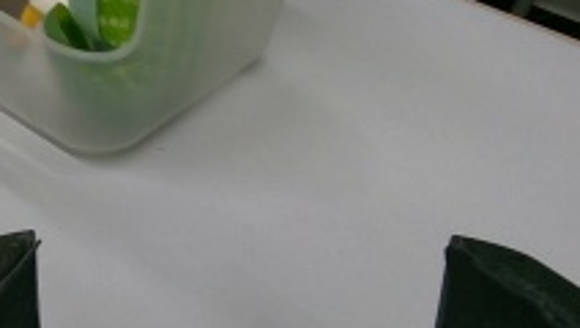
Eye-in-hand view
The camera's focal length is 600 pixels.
Between point 493,247 and the tub at 176,20, the distance is 13.9 centimetres.
Between point 346,138 and point 45,162, the distance is 12.9 centimetres.
Between point 537,239 and point 31,61, the distance is 20.0 centimetres.
Between point 225,318 and point 9,50, the distance is 11.9 centimetres.
